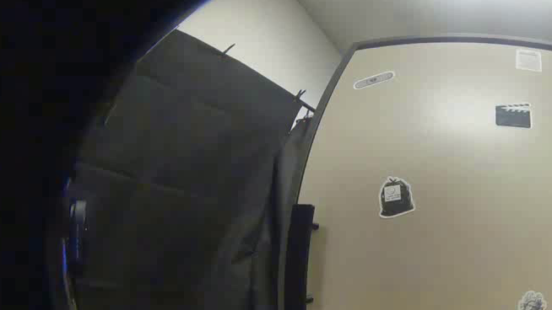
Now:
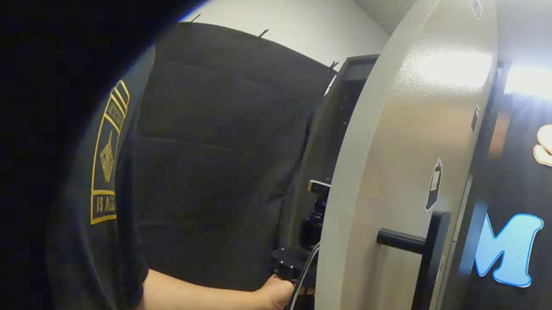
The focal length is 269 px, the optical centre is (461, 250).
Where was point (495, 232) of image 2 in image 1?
hidden
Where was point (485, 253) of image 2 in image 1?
hidden
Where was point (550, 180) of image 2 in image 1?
out of view
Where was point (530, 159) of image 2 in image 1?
hidden
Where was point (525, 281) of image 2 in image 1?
out of view
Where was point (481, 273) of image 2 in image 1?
hidden
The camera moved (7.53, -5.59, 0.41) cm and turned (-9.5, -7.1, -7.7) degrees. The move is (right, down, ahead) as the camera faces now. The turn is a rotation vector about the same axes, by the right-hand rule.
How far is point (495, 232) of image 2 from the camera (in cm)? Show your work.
Match in image 1: hidden, so can't triangulate
Estimated depth ≈ 106.6 cm
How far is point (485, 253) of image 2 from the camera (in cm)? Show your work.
Match in image 1: hidden, so can't triangulate
Estimated depth ≈ 105.2 cm
